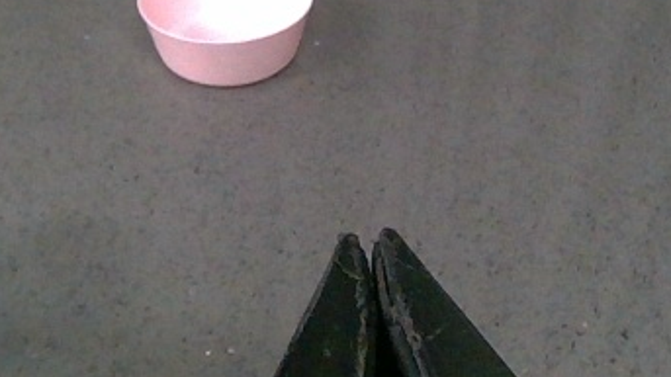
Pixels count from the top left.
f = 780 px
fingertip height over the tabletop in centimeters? ~23.7 cm
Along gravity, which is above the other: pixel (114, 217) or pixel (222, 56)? Pixel (222, 56)
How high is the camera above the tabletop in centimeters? ~31.3 cm
